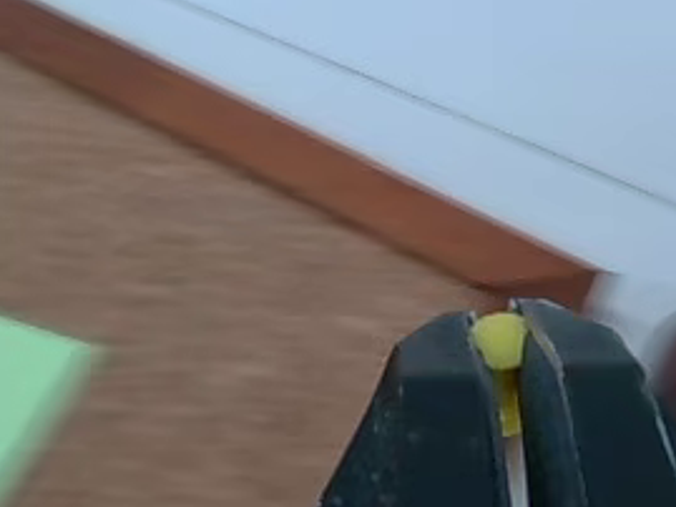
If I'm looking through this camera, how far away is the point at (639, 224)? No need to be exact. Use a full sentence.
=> The point at (639, 224) lies at roughly 23 centimetres from the camera.
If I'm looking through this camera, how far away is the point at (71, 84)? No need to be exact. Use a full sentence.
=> The point at (71, 84) lies at roughly 22 centimetres from the camera.
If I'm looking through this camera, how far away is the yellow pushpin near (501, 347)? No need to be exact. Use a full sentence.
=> The yellow pushpin near (501, 347) lies at roughly 9 centimetres from the camera.
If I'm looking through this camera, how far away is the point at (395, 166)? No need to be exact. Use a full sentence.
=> The point at (395, 166) lies at roughly 24 centimetres from the camera.
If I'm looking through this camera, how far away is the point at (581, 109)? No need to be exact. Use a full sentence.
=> The point at (581, 109) lies at roughly 26 centimetres from the camera.
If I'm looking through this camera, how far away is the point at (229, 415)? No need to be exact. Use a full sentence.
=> The point at (229, 415) lies at roughly 17 centimetres from the camera.
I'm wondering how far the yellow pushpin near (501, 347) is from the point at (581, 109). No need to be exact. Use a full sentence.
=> The point at (581, 109) and the yellow pushpin near (501, 347) are 18 centimetres apart.
